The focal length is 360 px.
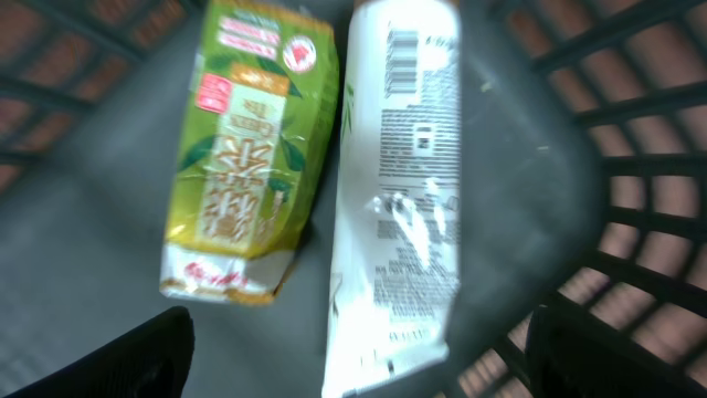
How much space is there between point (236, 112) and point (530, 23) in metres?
0.139

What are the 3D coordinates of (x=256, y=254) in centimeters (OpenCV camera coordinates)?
(-4.4, 2.5, 16.1)

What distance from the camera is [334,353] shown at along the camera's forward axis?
0.175 m

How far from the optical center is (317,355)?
0.682ft

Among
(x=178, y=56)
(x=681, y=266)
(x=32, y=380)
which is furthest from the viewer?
(x=32, y=380)

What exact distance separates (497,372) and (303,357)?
10.6 cm

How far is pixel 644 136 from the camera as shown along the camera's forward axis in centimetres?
15.6

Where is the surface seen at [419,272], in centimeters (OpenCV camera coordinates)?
(2.9, 3.3, 16.3)

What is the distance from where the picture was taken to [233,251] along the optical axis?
157 millimetres

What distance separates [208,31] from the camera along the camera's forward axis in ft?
0.490

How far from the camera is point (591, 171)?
0.633 ft

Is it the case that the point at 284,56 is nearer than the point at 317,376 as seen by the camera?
Yes

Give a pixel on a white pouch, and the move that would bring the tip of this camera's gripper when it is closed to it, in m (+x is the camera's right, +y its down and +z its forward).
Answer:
(403,189), offset (0.023, -0.038, 0.066)

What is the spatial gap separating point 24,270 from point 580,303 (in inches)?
11.50

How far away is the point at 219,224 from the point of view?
0.155 meters

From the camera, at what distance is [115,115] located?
18.3cm

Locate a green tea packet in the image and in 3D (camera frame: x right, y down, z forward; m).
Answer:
[249, 155], at (-0.046, -0.019, 0.154)

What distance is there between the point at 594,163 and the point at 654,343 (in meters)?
0.092
